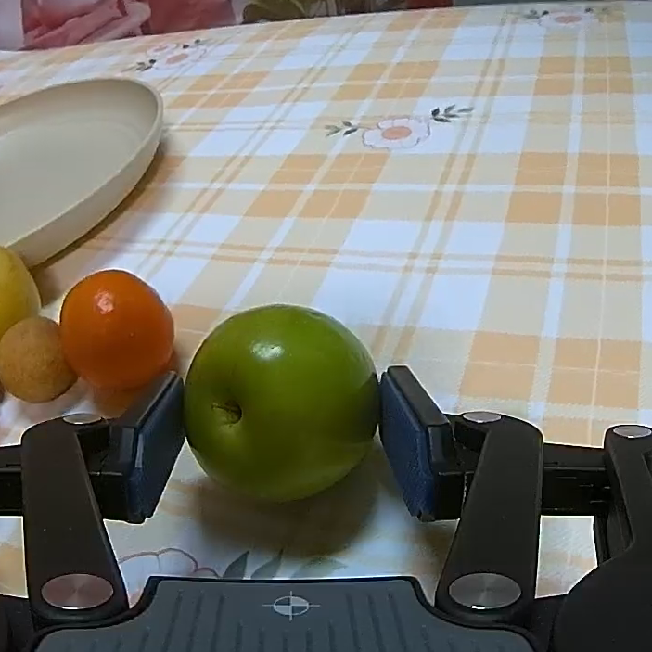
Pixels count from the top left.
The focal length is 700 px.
Depth from the camera, the green apple as reference: is the plate at (x=37, y=172) farther or closer? Answer in JSON.
Answer:
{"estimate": "farther"}
I'm curious, is the green apple narrower than 2.8 cm? Answer in JSON.
Answer:
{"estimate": false}
Which direction on screen, down or up, brings the small brown fruit at (x=30, y=360) to the plate at (x=37, y=172)? Answer in JSON.
Answer:
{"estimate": "up"}
hey, quick one: if someone slid the small brown fruit at (x=30, y=360) over to the plate at (x=37, y=172), would it be getting closer to the camera or farther from it? Answer in JSON.
Answer:
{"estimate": "farther"}
Judging by the photo, is the green apple more to the left or more to the right than the plate at (x=37, y=172)? Answer in JSON.
Answer:
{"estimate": "right"}
